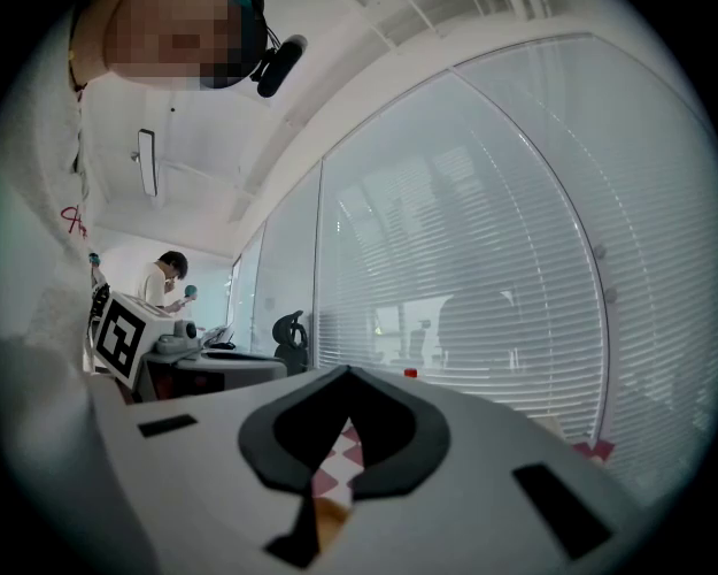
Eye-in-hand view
Operator: Report the depth value at the spot at pixel x=406, y=189. Use cm. Roughly is fine. Number only.
Robot: 64
Operator: Which one is deeper in the image, the spot at pixel x=354, y=346 or the spot at pixel x=455, y=206?
Robot: spot at pixel x=354, y=346
Operator: The spot at pixel x=473, y=375 and the spot at pixel x=359, y=361: which is further from the camera?
Robot: spot at pixel x=359, y=361
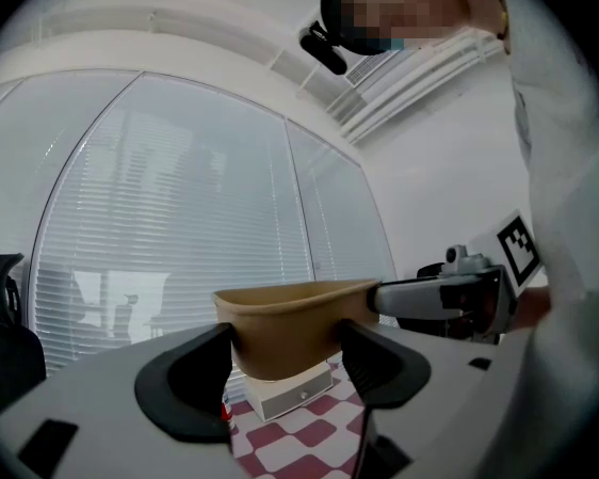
Operator: Report the depth value at the spot at pixel x=399, y=132. Use cm. Roughly is fine. Number only.
Robot: 168
Operator: Which one is deeper in the image, the spot at pixel x=425, y=168 or the spot at pixel x=170, y=122?
Robot: spot at pixel x=425, y=168
Operator: The spot at pixel x=304, y=326 and the spot at pixel x=298, y=242: which is further from the camera?
Robot: spot at pixel x=298, y=242
